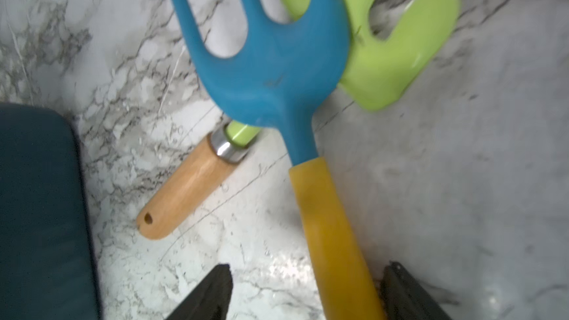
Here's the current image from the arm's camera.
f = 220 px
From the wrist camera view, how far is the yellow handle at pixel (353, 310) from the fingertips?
~0.023 m
